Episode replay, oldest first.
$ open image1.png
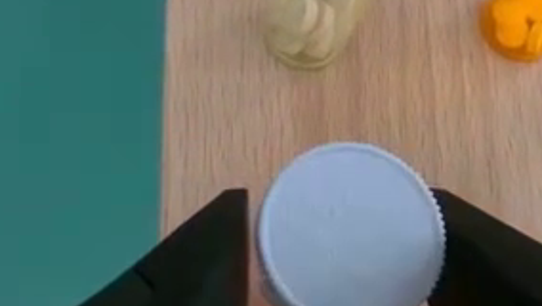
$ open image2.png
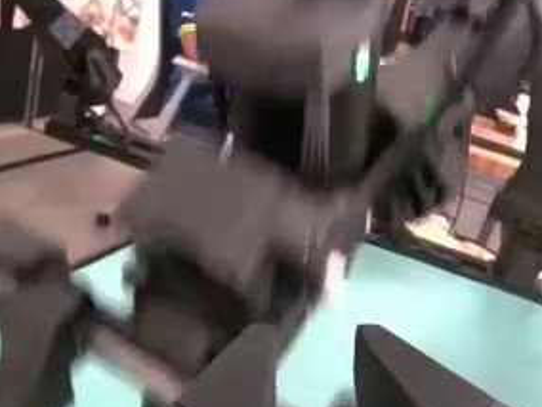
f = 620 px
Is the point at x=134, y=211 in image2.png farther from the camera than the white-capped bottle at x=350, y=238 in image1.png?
yes
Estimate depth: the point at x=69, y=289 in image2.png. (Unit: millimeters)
217
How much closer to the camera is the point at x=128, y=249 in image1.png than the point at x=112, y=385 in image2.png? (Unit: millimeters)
107
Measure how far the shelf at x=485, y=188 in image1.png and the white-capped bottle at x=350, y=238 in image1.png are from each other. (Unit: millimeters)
82
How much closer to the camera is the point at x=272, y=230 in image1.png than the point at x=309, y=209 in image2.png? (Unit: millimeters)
95
